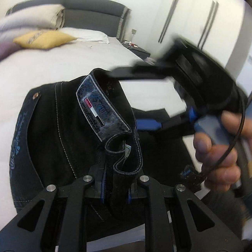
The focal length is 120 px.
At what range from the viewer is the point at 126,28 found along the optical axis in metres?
1.623

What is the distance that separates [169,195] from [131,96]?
0.835 feet

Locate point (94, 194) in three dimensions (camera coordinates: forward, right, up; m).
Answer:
(0.062, -0.018, -0.042)

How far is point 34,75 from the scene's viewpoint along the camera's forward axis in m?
0.240

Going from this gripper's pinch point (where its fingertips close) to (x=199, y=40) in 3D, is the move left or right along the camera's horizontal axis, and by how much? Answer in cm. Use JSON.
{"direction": "right", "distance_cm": 103.8}

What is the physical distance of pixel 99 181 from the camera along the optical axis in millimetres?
73

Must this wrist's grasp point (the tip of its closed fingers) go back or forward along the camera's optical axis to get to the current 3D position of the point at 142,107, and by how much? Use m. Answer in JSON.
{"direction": "forward", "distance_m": 0.142}

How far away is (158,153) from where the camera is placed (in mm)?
189

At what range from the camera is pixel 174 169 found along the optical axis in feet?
0.582

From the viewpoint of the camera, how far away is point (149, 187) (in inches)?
2.66

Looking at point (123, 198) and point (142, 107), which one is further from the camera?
point (142, 107)

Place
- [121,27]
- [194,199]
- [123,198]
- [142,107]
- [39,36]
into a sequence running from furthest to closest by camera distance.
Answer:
[121,27] > [39,36] > [142,107] > [123,198] > [194,199]

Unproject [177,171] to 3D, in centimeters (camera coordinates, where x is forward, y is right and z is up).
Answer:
(17.6, 8.7, -7.5)

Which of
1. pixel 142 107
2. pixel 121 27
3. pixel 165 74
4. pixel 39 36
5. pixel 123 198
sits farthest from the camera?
pixel 121 27

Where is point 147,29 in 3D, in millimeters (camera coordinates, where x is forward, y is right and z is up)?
(1760, 486, 1880)

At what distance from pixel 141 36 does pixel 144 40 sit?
3.82 inches

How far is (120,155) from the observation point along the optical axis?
0.084 metres

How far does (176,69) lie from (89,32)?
1472mm

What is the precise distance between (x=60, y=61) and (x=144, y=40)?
224.2 centimetres

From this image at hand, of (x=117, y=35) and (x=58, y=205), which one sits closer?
(x=58, y=205)

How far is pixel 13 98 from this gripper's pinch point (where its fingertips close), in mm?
244

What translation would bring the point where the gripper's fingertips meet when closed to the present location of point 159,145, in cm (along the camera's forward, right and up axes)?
(6.9, 7.0, 0.1)

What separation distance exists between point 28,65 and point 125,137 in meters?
0.443

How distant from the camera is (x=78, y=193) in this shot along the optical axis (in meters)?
0.059

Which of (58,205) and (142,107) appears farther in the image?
(142,107)

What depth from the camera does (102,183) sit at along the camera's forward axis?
0.071 m
